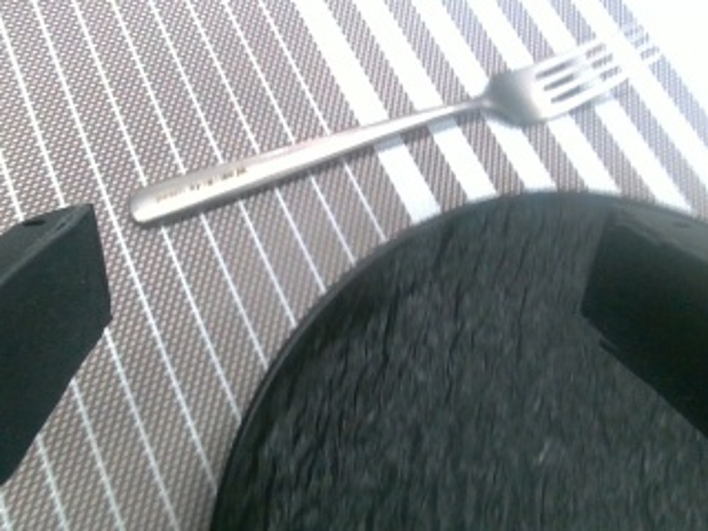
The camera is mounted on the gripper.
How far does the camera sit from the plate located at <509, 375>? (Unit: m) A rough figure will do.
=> The camera is 0.14 m from the plate located at <509, 375>.
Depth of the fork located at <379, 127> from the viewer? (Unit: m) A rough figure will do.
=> 0.17 m from the camera.
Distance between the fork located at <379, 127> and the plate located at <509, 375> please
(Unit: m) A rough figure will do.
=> 0.09 m
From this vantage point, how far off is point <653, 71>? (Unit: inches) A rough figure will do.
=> Roughly 8 in.
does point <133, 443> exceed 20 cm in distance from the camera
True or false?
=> false
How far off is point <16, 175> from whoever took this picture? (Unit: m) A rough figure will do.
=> It's roughly 0.14 m from the lens.
